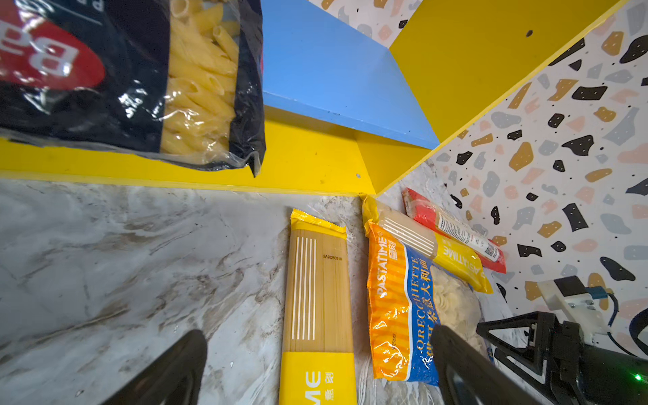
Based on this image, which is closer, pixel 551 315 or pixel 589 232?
pixel 551 315

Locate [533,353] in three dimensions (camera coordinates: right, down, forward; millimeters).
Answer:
(248, 151, 263)

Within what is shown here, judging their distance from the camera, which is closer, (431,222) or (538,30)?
(538,30)

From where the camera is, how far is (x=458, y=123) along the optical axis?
304mm

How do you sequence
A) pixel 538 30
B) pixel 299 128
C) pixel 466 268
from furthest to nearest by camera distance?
pixel 466 268, pixel 299 128, pixel 538 30

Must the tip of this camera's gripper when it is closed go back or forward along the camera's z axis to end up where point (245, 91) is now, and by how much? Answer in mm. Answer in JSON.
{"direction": "forward", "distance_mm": 52}

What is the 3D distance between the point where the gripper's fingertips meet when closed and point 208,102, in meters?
0.134

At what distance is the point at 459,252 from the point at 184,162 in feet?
1.552

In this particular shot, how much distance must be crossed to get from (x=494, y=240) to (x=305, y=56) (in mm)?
630

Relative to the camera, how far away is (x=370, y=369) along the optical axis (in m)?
0.288

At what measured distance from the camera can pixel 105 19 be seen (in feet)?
0.331

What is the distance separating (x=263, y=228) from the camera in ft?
0.956

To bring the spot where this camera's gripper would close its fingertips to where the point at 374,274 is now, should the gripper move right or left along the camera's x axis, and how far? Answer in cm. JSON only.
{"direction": "right", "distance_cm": 7.6}

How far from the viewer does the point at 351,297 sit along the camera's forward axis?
317 mm

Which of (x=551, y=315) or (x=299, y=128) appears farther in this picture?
(x=299, y=128)

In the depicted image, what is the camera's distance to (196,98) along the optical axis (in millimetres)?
127

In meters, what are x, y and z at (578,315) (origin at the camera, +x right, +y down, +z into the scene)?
(0.332, 0.121, 0.292)

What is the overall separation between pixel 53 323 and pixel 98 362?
0.138 feet

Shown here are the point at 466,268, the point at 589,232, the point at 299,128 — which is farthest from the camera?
the point at 589,232

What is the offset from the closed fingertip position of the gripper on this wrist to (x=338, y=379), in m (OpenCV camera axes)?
(0.020, 0.110, 0.143)

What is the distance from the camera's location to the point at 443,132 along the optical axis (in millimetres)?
322

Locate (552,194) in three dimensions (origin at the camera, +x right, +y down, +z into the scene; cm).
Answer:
(52.0, -4.1, 50.7)

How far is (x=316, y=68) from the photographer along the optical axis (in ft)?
0.782

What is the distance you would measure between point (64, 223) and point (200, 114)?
17.8 cm

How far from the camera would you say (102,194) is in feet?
0.719

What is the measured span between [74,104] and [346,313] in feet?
0.899

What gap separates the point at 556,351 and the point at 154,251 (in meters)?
0.446
